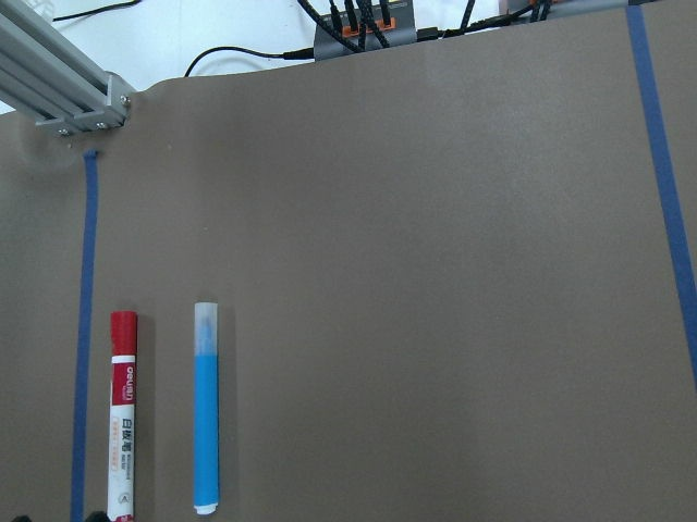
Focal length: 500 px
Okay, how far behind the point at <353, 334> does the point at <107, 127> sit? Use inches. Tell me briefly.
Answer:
Looks like 2.4 inches.
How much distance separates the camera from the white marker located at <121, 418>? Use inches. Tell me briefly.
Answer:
Somewhere near 13.3 inches.
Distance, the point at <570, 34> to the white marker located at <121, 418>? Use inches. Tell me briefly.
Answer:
Around 15.8 inches.
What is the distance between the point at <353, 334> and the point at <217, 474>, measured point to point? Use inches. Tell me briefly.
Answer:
Somewhere around 5.0 inches.
